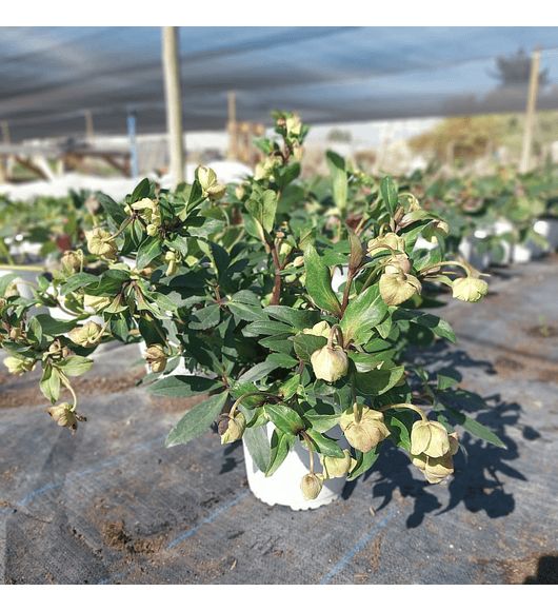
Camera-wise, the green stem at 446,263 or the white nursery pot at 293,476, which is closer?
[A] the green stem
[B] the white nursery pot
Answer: A
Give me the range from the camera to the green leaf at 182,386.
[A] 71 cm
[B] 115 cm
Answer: B
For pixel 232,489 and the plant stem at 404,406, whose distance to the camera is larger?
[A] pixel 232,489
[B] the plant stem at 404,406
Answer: A
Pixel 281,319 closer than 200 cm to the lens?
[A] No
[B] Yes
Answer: B
